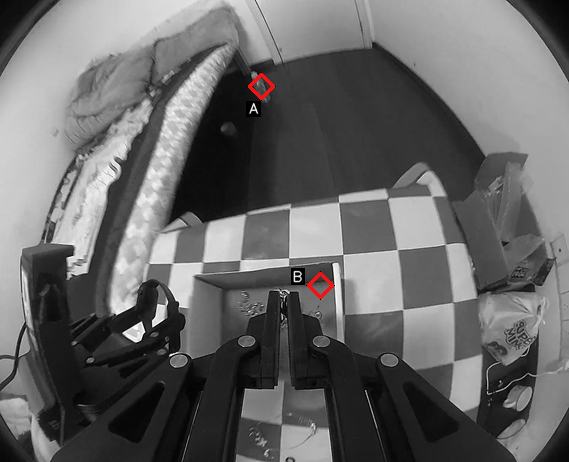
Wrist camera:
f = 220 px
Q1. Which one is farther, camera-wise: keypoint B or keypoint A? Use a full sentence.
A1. Between keypoint B and keypoint A, the greater distance from the camera belongs to keypoint A.

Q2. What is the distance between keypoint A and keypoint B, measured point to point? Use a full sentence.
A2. Keypoint B lies at a distance from keypoint A of about 1385 mm.

